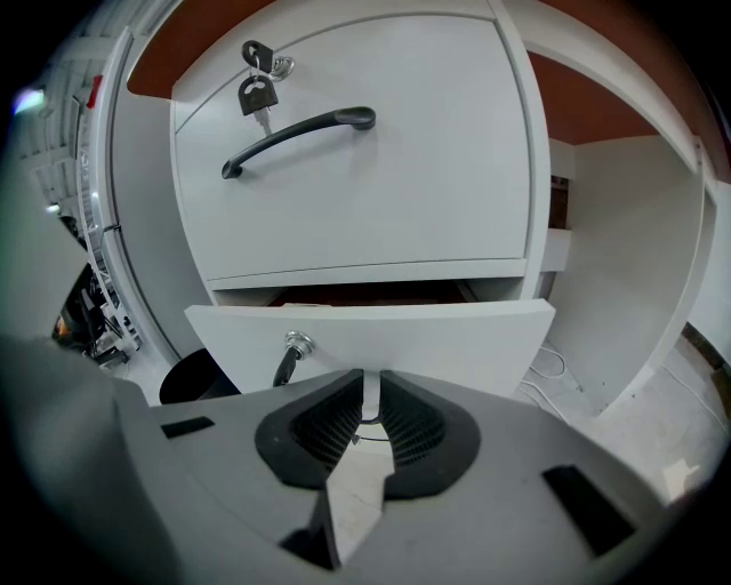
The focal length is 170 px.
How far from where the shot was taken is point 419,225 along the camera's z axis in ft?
0.30

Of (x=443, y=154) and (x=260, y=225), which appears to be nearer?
(x=443, y=154)

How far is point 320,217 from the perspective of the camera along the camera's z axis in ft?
0.33

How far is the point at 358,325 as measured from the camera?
9.8 cm

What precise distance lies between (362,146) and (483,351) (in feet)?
0.47

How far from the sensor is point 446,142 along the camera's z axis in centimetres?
6.9

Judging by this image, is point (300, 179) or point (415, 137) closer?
point (415, 137)

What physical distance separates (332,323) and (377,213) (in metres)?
0.07

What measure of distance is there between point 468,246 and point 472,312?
0.128ft

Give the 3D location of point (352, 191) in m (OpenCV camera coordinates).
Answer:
(-0.009, -0.054, 0.091)

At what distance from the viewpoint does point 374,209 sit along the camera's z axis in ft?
0.31

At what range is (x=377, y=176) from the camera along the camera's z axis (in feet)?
0.28

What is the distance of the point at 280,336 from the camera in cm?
10.9

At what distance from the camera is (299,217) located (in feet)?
0.34

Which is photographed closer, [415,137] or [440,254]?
[415,137]

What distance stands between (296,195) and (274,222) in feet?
0.09

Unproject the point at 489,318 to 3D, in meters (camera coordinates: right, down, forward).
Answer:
(0.070, 0.018, 0.086)

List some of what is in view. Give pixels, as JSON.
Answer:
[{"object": "black handle", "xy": [304, 126]}, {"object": "key", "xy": [287, 363]}]
